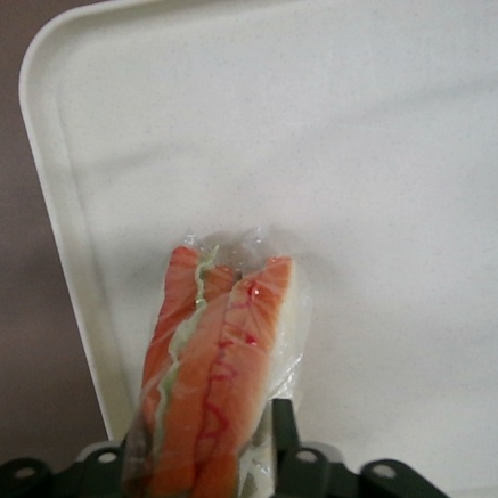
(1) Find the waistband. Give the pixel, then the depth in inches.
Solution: Not found
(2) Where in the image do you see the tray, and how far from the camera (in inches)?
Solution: (433, 228), 8 inches
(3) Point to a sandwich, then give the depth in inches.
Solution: (218, 365), 6 inches
